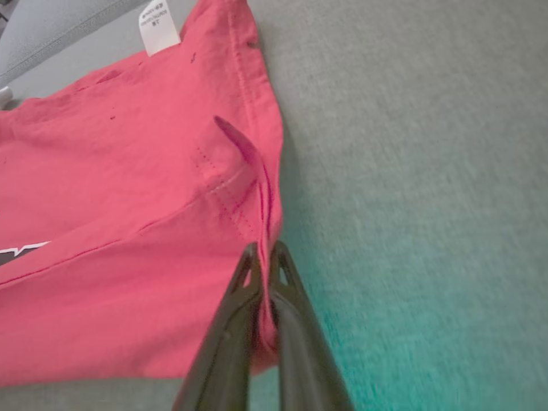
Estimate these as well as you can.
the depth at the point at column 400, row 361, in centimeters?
10.0cm.
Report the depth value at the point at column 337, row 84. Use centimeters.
15.8cm.
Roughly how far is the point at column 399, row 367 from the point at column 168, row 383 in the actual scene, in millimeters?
99mm.
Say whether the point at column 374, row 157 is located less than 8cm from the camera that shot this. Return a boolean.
False
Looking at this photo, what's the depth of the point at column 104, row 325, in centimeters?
12.9cm.
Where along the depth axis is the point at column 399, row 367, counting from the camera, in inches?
3.9in.
